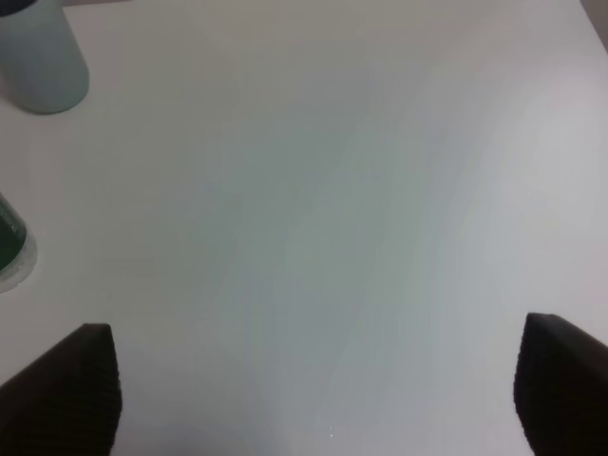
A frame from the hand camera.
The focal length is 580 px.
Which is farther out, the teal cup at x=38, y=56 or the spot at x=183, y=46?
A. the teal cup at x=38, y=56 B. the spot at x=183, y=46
B
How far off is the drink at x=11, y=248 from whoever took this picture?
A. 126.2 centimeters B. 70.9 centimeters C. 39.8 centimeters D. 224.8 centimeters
C
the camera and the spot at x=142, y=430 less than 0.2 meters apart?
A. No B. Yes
A
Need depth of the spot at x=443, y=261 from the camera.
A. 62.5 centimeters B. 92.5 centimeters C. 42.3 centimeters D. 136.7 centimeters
C
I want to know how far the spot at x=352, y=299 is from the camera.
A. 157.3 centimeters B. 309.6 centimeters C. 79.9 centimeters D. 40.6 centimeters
D
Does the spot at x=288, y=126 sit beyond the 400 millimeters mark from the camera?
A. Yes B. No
A
